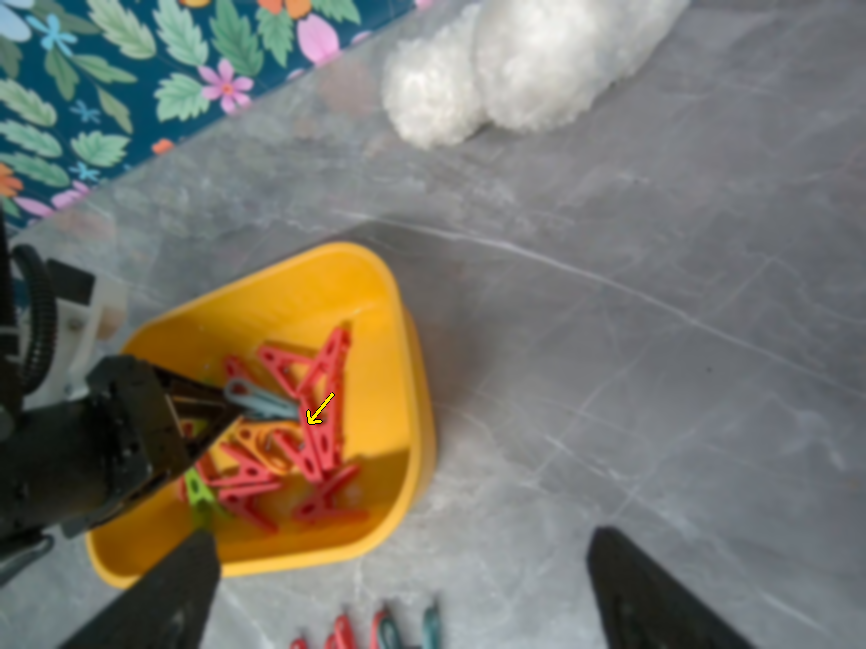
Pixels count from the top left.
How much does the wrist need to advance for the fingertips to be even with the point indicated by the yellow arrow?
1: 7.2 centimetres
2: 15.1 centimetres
2
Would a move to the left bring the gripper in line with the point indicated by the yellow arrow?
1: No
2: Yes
2
